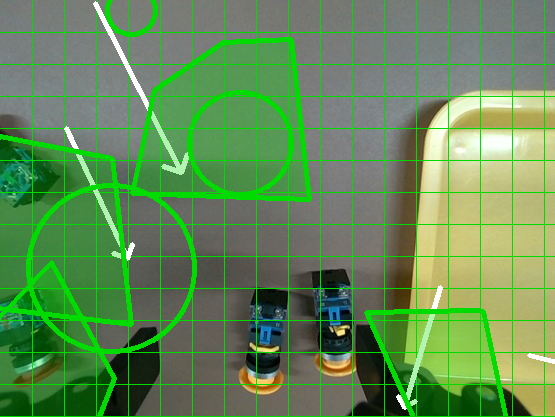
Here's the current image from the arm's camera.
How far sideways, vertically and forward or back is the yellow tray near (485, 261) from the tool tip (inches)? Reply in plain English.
For the tool tip to get to the yellow tray near (485, 261), move it 7.2 inches right, 0.2 inches up and 4.4 inches forward.
